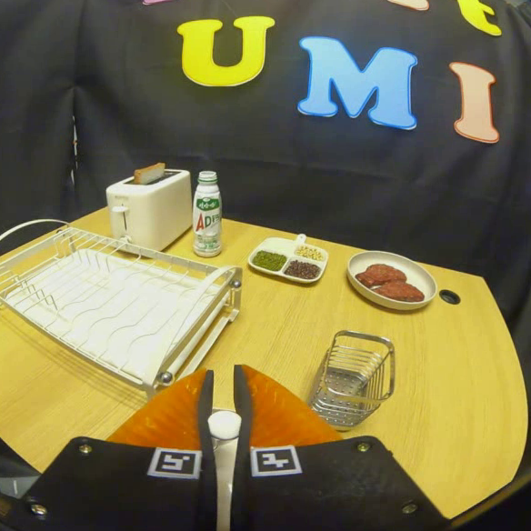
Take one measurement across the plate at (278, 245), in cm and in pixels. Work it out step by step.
Real span ~ 15.7 cm
Edges: (257, 247), (325, 265)
Span in pixels = sqrt((325 - 257)**2 + (265 - 247)**2) = 70 px
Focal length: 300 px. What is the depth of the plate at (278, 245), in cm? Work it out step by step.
Distance = focal length * real span / span in pixels = 300 * 15.7 / 70 = 67.3 cm
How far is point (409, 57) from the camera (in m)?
0.53
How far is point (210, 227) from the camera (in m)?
0.60
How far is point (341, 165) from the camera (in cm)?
77.2
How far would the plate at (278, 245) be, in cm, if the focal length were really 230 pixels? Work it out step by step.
Distance = focal length * real span / span in pixels = 230 * 15.7 / 70 = 51.6 cm
